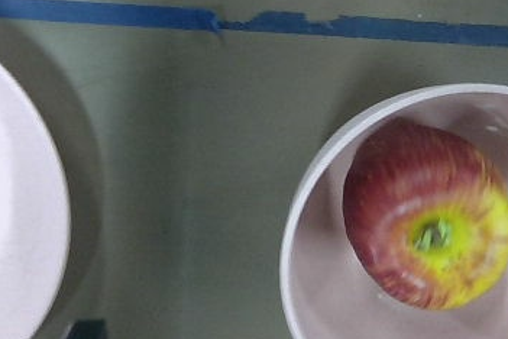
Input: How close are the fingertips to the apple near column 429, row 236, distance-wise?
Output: Something like 12.8 cm.
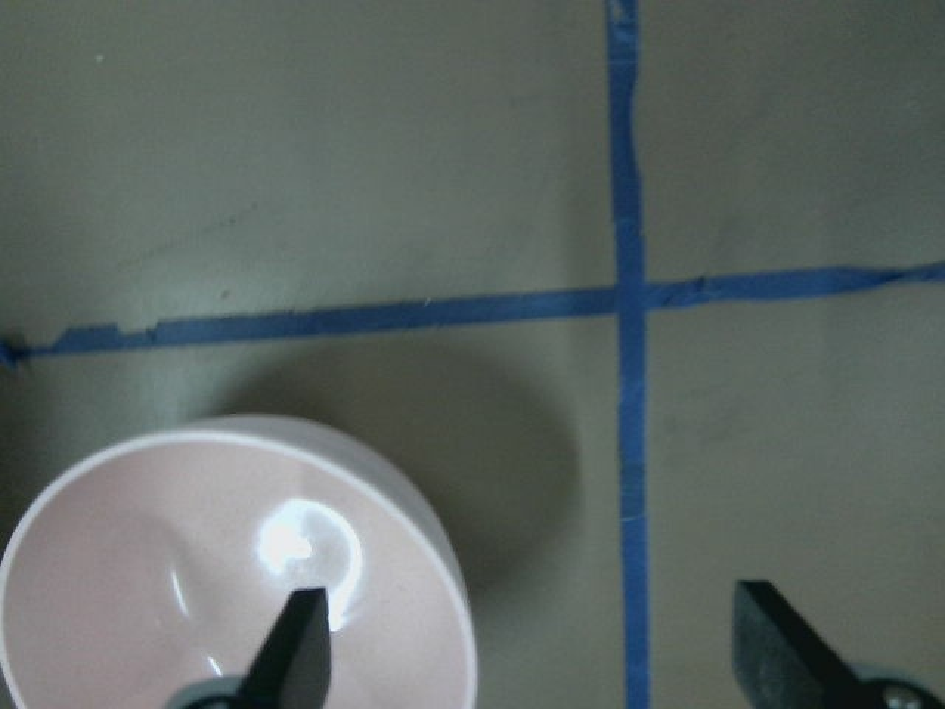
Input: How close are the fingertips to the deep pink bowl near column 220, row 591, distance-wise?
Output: Something like 16.4 cm.
